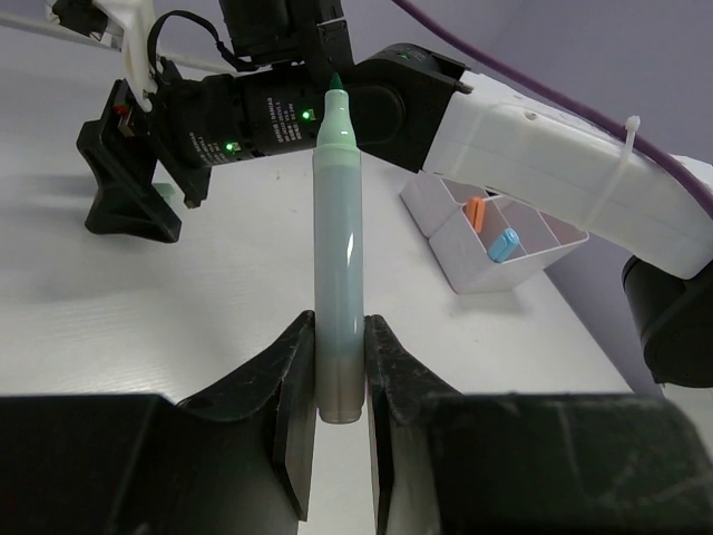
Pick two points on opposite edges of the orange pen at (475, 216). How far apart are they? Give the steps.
True size ≈ 4.2 cm
Edge pixels: (475, 197), (475, 230)
Size in the image = 230 - 197 = 33 px
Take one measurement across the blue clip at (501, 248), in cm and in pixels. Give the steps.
True size ≈ 4.4 cm
Edge pixels: (492, 260), (516, 232)
Size in the image = √((516 - 492)² + (260 - 232)²) = 37 px
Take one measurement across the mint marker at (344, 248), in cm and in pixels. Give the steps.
True size ≈ 1.4 cm
Edge pixels: (315, 249), (363, 248)
Size in the image = √((363 - 315)² + (249 - 248)²) = 48 px
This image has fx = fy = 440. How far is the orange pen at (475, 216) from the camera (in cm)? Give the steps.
Depth = focal length × true size / size in the image = 440 × 4.2 / 33 = 56.0 cm
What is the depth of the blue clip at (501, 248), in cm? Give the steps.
Depth = focal length × true size / size in the image = 440 × 4.4 / 37 = 52.3 cm
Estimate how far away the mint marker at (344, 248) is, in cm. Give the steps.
Depth = focal length × true size / size in the image = 440 × 1.4 / 48 = 12.8 cm
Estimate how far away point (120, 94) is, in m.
0.271
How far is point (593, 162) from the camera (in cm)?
25.1
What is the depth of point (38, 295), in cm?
29.3
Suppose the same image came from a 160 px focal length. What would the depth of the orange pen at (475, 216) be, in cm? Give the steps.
Depth = focal length × true size / size in the image = 160 × 4.2 / 33 = 20.4 cm
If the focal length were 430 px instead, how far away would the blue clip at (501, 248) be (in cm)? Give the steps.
Depth = focal length × true size / size in the image = 430 × 4.4 / 37 = 51.1 cm
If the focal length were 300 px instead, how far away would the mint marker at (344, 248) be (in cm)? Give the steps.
Depth = focal length × true size / size in the image = 300 × 1.4 / 48 = 8.8 cm
